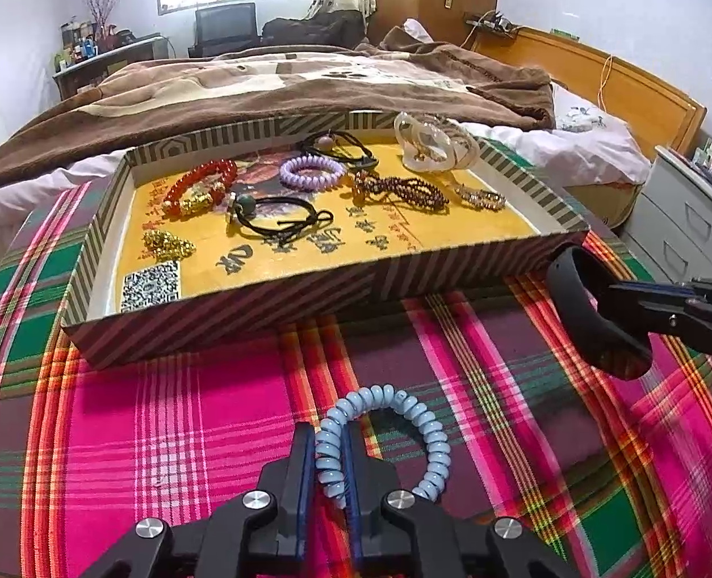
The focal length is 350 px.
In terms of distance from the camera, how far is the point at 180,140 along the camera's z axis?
0.278 m

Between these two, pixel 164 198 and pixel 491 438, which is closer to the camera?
pixel 491 438

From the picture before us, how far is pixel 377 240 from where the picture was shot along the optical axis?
218mm

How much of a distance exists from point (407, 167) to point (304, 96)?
1.725 feet

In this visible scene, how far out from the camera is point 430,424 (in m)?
0.129

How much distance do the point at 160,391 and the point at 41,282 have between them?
0.159m

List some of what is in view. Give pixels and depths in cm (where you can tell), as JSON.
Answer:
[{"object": "gold clip", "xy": [481, 198], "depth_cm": 27.3}, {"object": "blue coil band", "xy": [394, 432]}, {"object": "red bead bracelet", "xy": [201, 185]}, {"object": "lilac coil band", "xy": [312, 172]}, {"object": "black band", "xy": [590, 313]}, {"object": "brown blanket", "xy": [306, 80]}]

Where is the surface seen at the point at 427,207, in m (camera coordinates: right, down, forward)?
(0.054, -0.062, 0.254)

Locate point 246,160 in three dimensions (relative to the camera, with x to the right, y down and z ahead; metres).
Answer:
(-0.099, -0.123, 0.300)

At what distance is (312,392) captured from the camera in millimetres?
143

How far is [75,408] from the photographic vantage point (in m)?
0.120

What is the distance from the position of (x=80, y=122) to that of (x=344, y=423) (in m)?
0.824

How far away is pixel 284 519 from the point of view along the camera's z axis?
6.7cm

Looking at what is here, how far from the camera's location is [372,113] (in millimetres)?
336

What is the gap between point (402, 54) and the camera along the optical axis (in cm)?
143.3

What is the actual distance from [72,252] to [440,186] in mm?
304

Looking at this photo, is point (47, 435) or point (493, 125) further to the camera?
point (493, 125)

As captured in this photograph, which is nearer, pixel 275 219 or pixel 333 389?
pixel 333 389
